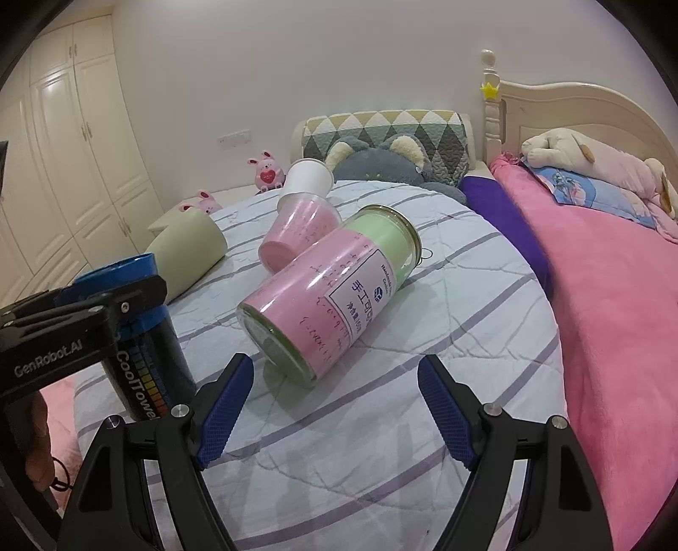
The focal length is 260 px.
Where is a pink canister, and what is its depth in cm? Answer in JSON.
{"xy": [312, 310], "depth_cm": 13.2}
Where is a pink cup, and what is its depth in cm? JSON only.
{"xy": [307, 217], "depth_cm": 22.3}
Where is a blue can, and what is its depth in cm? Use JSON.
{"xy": [149, 374], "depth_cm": 11.2}
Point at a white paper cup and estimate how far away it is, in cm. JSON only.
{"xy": [309, 175], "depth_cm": 31.8}
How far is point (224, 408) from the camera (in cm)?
8.1
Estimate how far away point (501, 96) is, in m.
0.656
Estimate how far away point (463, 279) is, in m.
0.204
